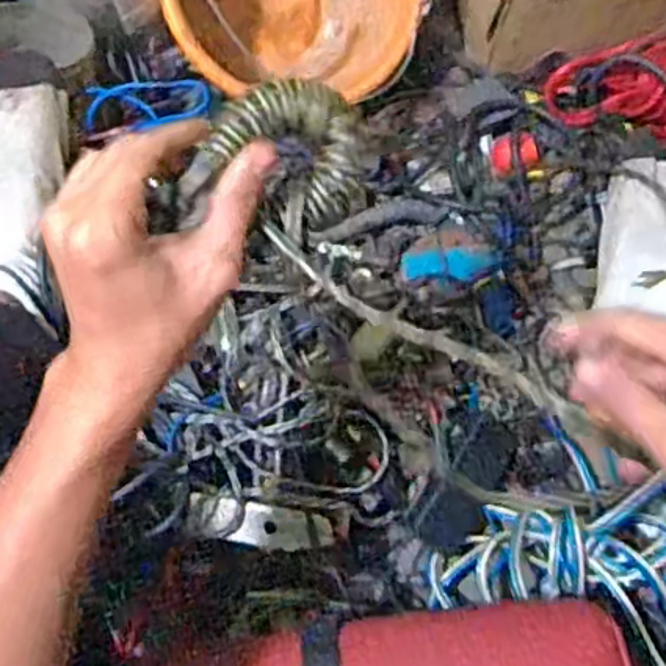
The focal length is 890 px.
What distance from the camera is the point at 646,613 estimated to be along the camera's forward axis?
2.498ft

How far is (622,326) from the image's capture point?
39.5 cm

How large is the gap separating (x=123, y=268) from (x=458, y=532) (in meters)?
0.503

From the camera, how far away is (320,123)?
1.303ft

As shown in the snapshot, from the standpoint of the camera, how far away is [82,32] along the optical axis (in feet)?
2.665

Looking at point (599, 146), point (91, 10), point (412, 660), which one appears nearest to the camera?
point (412, 660)

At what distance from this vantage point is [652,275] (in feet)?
2.561

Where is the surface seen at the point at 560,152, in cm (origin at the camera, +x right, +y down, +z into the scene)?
(22.4, -17.9, 88.5)

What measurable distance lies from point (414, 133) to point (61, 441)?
590 mm

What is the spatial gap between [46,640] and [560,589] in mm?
461

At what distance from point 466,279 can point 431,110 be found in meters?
0.186

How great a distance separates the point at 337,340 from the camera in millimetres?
745

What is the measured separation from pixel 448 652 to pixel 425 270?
352 mm

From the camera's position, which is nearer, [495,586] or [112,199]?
[112,199]

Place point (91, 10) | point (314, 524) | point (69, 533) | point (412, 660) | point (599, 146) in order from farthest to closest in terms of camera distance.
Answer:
point (599, 146) > point (91, 10) > point (314, 524) > point (412, 660) > point (69, 533)

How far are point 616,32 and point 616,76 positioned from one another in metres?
0.044

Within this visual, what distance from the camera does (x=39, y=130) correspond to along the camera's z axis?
0.748m

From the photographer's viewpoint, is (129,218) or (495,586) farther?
(495,586)

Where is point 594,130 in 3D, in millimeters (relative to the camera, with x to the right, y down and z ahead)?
(258, -200, 883)

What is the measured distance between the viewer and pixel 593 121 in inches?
34.57

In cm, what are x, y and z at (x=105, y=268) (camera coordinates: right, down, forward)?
(-9.1, -2.6, 35.3)

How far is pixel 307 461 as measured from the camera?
0.717 m
